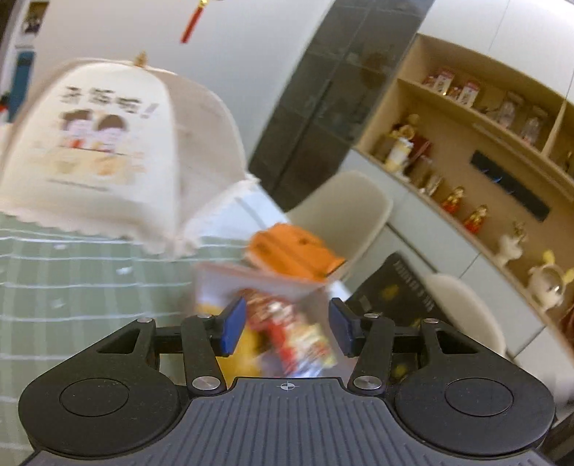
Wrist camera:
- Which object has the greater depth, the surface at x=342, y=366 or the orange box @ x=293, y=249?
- My answer is the orange box @ x=293, y=249.
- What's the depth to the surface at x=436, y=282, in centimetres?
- Somewhere near 68.7 centimetres.
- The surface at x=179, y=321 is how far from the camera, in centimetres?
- That's 31.6 centimetres.
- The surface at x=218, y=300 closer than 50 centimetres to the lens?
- yes
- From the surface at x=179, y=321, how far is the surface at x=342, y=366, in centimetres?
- Close to 21.9 centimetres.
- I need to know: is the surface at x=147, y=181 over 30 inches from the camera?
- no
